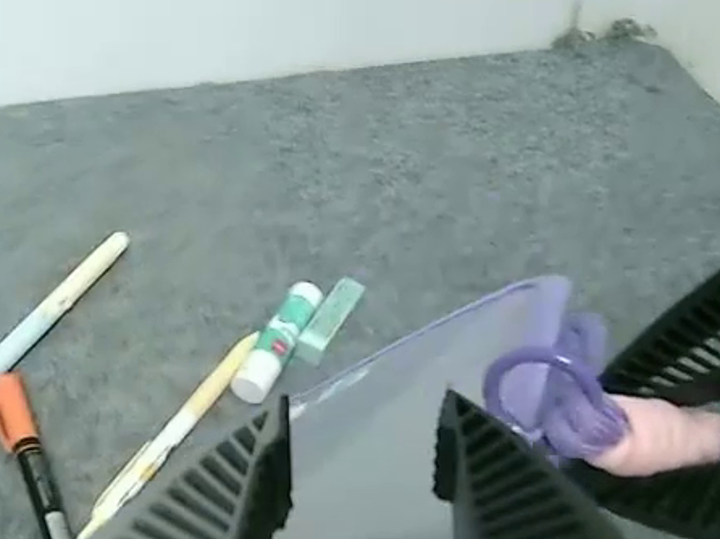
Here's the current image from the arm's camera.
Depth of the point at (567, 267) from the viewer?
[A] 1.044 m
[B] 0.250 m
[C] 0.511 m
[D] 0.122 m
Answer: [C]
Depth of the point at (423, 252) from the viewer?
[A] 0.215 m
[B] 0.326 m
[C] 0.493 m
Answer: [C]
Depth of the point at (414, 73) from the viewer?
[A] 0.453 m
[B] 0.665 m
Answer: [B]
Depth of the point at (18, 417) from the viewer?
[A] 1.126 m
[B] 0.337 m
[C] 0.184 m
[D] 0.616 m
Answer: [B]
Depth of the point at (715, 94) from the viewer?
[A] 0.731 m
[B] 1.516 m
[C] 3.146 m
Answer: [A]
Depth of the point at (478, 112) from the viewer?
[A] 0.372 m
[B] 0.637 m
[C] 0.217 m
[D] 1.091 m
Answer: [B]
